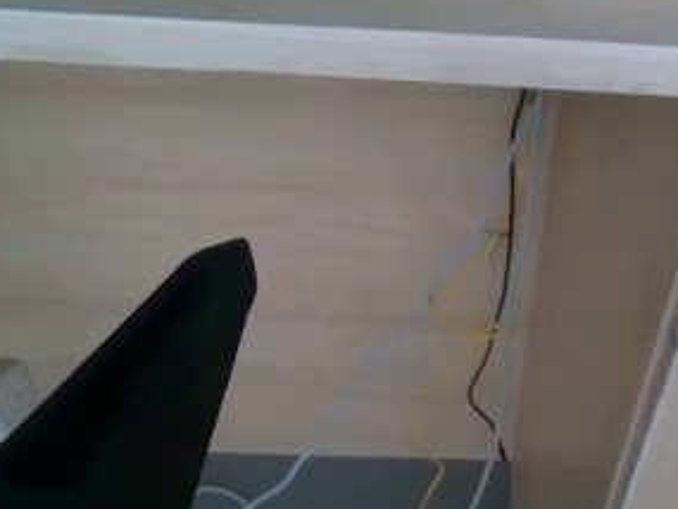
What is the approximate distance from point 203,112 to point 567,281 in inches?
17.15

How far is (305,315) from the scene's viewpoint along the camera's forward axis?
1063 mm

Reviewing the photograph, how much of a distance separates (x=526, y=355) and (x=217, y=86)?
47.6 centimetres

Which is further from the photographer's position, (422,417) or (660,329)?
(422,417)

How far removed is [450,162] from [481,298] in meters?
0.209

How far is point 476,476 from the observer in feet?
3.884

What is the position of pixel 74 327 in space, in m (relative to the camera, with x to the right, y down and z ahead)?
(-0.339, 0.098, 1.132)

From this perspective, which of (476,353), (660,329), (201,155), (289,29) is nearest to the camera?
(289,29)

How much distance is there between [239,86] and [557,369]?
1.436ft

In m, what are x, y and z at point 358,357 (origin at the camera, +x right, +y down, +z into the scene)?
(0.029, 0.144, 1.109)

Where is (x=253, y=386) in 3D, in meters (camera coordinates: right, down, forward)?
(-0.117, 0.191, 1.176)

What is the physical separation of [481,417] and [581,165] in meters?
0.635

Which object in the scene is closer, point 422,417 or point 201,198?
point 201,198

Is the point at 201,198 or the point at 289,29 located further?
the point at 201,198

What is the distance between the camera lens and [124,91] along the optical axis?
0.882 meters

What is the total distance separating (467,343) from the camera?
106.2 centimetres

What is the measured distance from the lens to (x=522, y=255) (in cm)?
91.3

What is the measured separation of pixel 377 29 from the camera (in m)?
0.264

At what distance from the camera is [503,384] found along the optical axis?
3.544 feet

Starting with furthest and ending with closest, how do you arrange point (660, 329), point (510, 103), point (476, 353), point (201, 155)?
1. point (476, 353)
2. point (201, 155)
3. point (510, 103)
4. point (660, 329)

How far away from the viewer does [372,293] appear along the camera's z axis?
1.025m

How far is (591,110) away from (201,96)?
0.444 metres

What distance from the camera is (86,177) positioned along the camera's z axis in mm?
961
